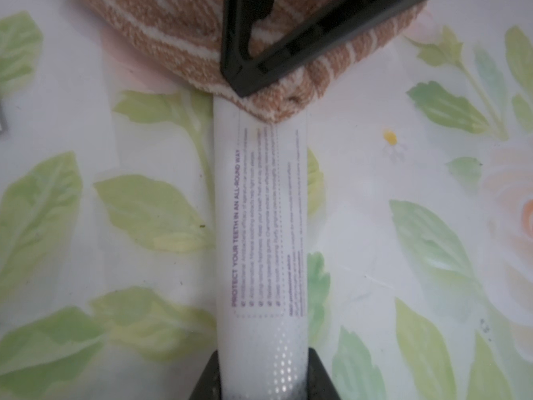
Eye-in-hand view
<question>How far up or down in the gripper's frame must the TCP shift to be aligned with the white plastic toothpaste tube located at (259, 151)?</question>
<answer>Up: 61 millimeters.</answer>
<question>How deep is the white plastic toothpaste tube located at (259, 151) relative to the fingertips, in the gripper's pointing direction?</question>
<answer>Roughly 47 millimeters.</answer>
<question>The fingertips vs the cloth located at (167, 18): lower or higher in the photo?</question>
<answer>Lower.</answer>
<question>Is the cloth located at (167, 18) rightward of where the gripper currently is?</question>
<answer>No</answer>
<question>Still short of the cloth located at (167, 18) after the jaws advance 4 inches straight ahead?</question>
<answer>No</answer>
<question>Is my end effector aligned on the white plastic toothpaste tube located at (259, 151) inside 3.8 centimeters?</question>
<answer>No</answer>
